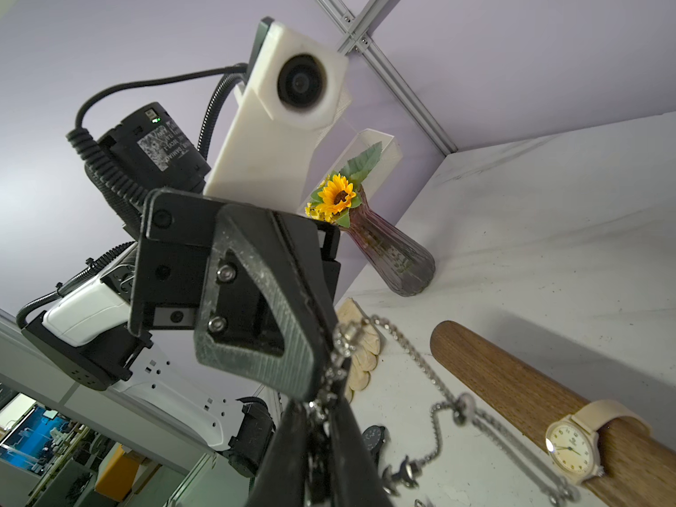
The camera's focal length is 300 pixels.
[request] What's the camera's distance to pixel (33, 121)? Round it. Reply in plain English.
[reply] About 57 cm.
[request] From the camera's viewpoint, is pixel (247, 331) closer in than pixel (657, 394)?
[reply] Yep.
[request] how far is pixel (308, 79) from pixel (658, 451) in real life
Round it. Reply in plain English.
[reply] Close to 29 cm.
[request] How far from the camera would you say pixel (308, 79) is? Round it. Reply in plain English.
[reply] 12 cm from the camera.
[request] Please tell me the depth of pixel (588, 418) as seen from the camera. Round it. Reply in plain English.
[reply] Pixel (588, 418) sits about 23 cm away.
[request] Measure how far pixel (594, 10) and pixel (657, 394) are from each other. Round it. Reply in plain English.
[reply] Straight line: 45 cm.
